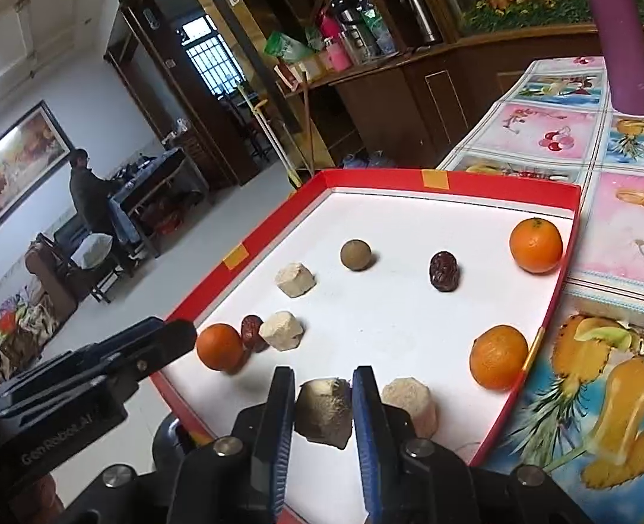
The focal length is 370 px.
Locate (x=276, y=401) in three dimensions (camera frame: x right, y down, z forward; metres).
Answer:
(-0.013, 0.039, 0.097)

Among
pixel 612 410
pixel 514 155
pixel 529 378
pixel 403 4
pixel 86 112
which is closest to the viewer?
pixel 612 410

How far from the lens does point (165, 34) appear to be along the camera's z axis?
287.2 cm

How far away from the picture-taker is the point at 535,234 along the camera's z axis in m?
0.19

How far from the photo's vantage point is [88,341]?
2602 mm

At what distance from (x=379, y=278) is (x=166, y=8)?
506.0 centimetres

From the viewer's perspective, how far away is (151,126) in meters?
4.39

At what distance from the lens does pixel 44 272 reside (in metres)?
3.20

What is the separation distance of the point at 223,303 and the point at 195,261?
2539 millimetres

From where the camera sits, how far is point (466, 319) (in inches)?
7.76

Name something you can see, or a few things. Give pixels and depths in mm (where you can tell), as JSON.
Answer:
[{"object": "orange", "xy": [498, 357], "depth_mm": 144}, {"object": "beige-brown block", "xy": [325, 413], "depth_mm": 109}, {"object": "red tray", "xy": [384, 175], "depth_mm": 327}, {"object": "purple flask", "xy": [616, 15]}]

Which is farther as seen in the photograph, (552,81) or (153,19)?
(153,19)

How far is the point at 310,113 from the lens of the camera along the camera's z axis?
1.97 metres

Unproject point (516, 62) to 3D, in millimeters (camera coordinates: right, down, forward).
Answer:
(701, -741, 1050)

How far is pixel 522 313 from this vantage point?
0.18 meters

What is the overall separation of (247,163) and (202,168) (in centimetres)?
60.0

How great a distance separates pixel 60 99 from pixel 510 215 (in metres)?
5.34

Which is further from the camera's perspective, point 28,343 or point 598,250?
point 28,343
